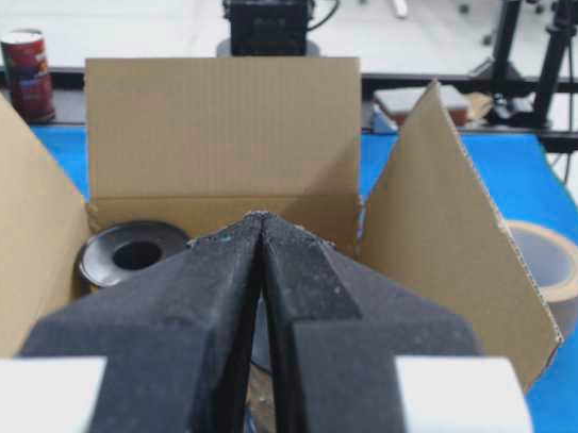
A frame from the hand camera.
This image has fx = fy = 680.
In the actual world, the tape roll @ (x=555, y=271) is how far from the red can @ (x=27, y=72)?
around 22.9 inches
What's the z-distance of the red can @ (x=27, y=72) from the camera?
around 29.2 inches
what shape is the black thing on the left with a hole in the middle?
It's round, like a ring or spool.
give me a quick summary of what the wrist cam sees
The dark gripper fingers are over an open cardboard box on a blue surface, with a black spool-like item inside, a roll of tape to the right and a red can at the back left.
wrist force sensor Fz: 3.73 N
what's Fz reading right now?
Fz is reading 3.73 N.
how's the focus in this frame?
A bit soft overall
